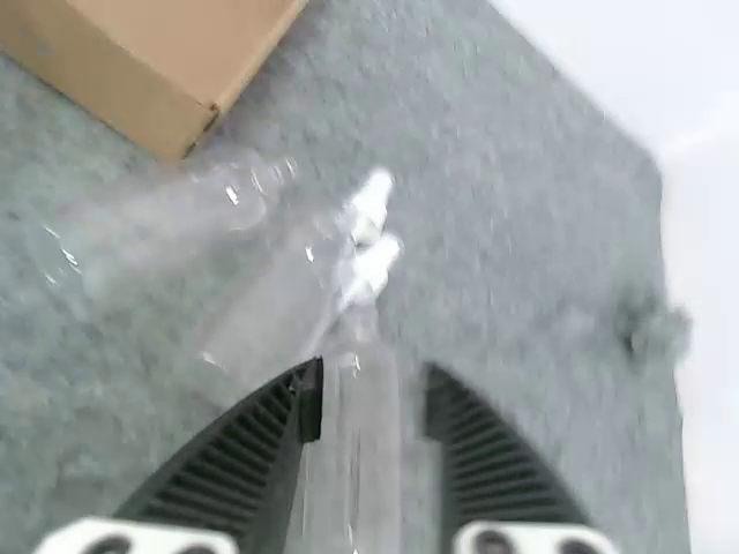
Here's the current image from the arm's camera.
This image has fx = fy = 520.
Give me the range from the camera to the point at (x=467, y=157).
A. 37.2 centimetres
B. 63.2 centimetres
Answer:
A. 37.2 centimetres
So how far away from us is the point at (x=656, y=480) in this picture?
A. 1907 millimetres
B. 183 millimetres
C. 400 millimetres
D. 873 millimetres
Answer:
C. 400 millimetres
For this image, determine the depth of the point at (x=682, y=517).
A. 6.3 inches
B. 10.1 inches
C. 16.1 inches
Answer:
C. 16.1 inches
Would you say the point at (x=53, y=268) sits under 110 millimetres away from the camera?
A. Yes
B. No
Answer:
B. No
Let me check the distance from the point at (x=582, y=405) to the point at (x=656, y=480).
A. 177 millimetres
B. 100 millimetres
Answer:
B. 100 millimetres
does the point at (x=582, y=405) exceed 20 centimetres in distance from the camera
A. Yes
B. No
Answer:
A. Yes
